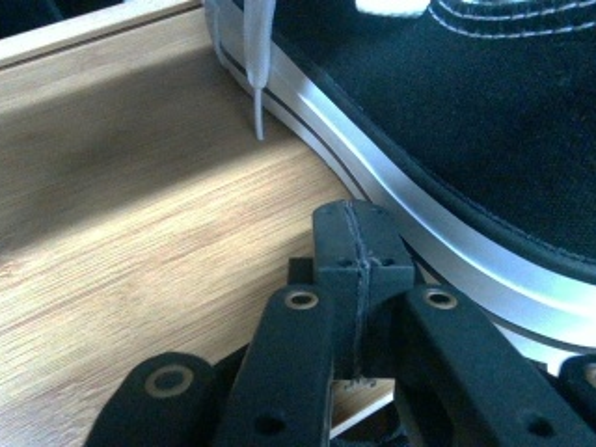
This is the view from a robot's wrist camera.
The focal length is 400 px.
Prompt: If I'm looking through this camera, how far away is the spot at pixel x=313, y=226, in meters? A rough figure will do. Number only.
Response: 0.09

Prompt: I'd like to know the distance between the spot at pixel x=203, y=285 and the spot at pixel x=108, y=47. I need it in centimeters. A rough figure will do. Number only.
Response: 14

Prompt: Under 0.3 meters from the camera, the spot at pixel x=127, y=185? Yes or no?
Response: Yes.

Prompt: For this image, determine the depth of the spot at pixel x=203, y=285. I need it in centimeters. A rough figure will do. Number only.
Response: 11

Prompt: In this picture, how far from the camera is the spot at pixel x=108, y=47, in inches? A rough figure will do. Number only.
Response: 8

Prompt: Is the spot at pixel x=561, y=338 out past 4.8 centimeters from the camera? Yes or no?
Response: Yes.

